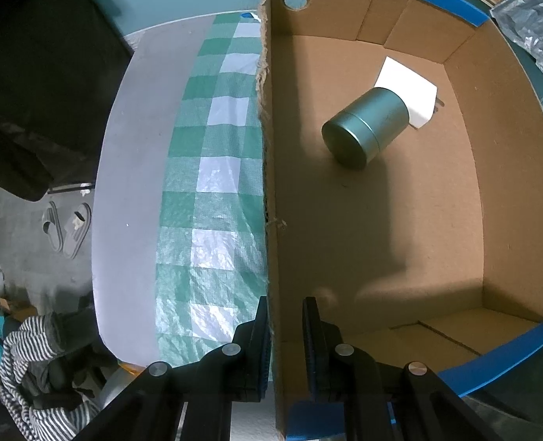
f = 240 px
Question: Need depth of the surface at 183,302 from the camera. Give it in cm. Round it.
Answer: 18 centimetres

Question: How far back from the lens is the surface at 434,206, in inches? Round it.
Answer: 7 inches

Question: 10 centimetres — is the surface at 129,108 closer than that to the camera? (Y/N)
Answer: N

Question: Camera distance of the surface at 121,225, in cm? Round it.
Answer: 18 centimetres

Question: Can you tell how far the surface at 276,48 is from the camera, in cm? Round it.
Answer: 20 centimetres

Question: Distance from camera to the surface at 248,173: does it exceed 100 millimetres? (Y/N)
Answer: Y

